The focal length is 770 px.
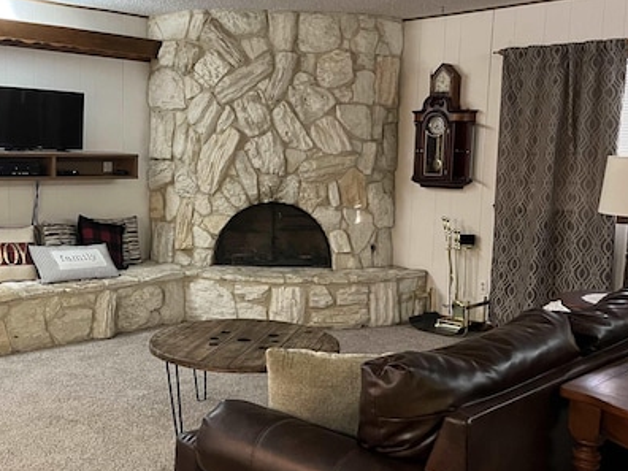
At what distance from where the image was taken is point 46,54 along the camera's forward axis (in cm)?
579

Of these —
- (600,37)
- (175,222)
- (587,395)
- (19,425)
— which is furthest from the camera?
(175,222)

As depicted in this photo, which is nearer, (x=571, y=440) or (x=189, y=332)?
(x=571, y=440)

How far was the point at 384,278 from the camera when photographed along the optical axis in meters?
6.25

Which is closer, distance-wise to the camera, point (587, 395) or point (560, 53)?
point (587, 395)

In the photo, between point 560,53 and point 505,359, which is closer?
point 505,359

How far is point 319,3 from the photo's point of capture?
582cm

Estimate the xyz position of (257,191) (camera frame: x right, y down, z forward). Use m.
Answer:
(-0.47, -0.37, 6.38)

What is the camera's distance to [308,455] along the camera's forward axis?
2.10m

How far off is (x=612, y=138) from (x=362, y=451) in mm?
3938

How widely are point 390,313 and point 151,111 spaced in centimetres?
261

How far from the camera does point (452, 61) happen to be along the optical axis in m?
6.27

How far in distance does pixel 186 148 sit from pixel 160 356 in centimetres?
319

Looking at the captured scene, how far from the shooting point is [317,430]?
7.19 ft

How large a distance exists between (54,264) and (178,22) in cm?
220

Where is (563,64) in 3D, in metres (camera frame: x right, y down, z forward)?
(1.69, -1.17, 5.49)

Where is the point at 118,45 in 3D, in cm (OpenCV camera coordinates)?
(-154, -150, 601)

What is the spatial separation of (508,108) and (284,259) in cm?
216

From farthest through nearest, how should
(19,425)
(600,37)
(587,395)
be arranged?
(600,37)
(19,425)
(587,395)

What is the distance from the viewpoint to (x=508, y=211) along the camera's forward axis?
584cm

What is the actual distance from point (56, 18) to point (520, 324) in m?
4.64

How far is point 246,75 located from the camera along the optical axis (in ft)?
20.4

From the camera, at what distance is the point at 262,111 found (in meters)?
6.27
